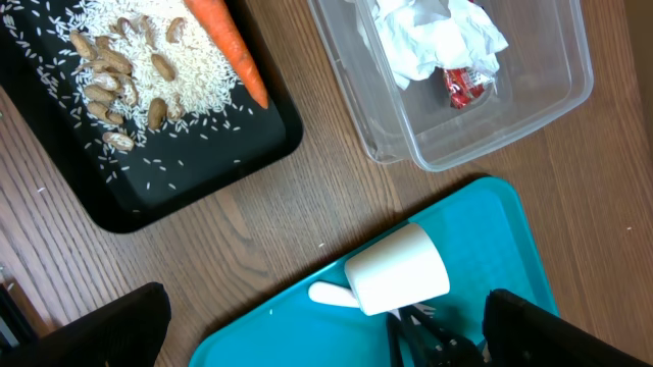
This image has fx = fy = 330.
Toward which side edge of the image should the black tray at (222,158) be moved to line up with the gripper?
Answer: right
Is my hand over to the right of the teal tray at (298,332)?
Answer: yes
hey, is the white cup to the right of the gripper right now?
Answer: yes
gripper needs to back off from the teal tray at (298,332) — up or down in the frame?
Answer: up
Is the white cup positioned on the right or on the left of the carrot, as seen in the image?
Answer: right
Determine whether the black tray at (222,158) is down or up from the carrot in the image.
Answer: down
